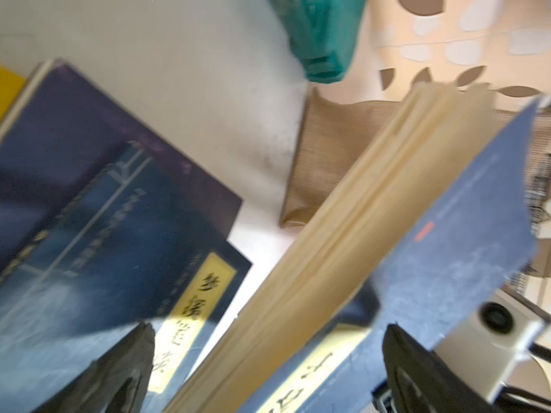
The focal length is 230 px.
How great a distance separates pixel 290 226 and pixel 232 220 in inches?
5.79

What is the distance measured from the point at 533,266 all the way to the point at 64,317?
2.998ft

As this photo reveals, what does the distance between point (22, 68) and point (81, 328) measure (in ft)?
0.398

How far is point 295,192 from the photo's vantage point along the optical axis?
32.6 cm

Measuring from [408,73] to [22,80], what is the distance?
761 millimetres

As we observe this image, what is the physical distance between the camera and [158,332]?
0.491ft

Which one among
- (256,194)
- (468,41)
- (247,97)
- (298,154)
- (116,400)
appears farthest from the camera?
(468,41)

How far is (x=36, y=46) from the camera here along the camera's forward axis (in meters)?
0.106

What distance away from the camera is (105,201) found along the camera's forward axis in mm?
115

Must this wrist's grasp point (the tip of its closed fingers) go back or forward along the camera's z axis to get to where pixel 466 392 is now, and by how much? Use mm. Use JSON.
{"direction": "back", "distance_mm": 32}

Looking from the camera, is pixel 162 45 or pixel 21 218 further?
pixel 162 45

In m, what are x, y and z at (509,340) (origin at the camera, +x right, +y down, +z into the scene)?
(0.188, 0.101, 0.190)

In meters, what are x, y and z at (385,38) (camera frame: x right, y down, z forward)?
(0.255, -0.366, 0.542)

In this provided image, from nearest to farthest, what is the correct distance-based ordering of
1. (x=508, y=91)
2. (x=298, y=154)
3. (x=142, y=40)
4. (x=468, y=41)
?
(x=142, y=40) → (x=298, y=154) → (x=468, y=41) → (x=508, y=91)

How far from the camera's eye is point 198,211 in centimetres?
16.1

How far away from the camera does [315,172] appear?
321 mm

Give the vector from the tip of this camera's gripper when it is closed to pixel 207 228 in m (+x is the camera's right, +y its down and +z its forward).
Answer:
(-0.048, -0.035, 0.072)

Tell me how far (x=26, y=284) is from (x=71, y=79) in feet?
0.280

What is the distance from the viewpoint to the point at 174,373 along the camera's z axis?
6.47 inches

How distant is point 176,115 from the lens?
0.171m

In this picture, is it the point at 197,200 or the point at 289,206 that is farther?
the point at 289,206

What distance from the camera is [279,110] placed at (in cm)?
27.8

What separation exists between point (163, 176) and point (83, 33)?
0.079 m

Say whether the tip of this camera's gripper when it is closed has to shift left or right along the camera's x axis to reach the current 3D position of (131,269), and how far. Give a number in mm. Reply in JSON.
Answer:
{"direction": "left", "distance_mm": 81}

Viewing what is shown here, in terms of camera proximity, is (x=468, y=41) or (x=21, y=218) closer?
(x=21, y=218)

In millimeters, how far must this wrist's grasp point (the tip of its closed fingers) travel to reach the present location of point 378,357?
72

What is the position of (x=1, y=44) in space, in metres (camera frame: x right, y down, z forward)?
(-0.120, -0.067, 0.097)
